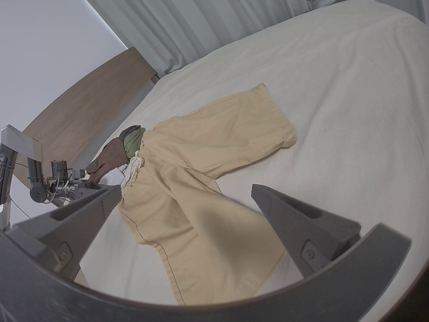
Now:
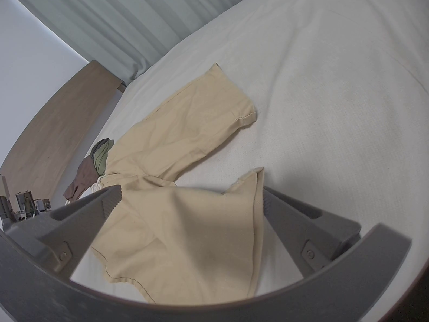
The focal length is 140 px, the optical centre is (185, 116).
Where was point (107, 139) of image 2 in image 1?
[139, 126]
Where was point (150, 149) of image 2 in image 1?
[196, 148]
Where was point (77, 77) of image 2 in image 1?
[114, 61]
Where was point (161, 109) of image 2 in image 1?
[203, 112]
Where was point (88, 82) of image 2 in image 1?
[124, 67]
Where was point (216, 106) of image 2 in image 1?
[262, 125]
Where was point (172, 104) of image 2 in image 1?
[216, 111]
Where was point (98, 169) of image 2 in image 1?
[127, 153]
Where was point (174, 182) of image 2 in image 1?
[215, 180]
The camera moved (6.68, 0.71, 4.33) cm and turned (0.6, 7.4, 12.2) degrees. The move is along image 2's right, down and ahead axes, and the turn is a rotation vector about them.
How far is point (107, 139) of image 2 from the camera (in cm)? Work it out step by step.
Same point in image 1: (139, 126)
Lens distortion: too large to triangulate
Estimated depth ≈ 59.6 cm
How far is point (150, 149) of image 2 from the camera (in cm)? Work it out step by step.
Same point in image 1: (196, 148)
Lens distortion: small
Corrected for the turn = (196, 148) rotated by (-0.6, -7.4, -12.2) degrees = (185, 148)
Parallax in x = 185 - 150 = 35 px
Pixels from centre = 185 - 185 = 0 px
Depth = (focal length · move right - pixels from centre · move ahead) / parallax = (140 · 6.68 - 0 · 4.33) / 35 = (935.2 - 0) / 35 = 935.2 / 35 = 26.7 cm
